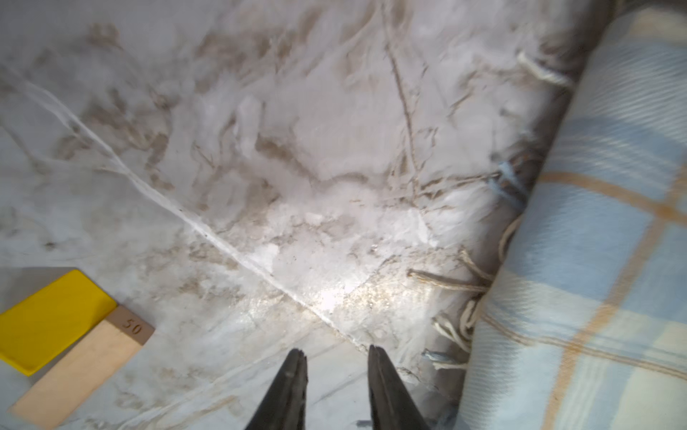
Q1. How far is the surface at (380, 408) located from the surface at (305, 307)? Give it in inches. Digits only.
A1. 3.8

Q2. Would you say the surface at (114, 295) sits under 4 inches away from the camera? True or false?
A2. False.

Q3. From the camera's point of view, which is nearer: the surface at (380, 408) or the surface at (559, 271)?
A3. surface at (380, 408)

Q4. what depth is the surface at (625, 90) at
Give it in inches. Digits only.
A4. 5.0

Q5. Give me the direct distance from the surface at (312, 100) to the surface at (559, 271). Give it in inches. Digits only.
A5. 6.6

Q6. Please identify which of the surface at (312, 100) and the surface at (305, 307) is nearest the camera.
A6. surface at (312, 100)

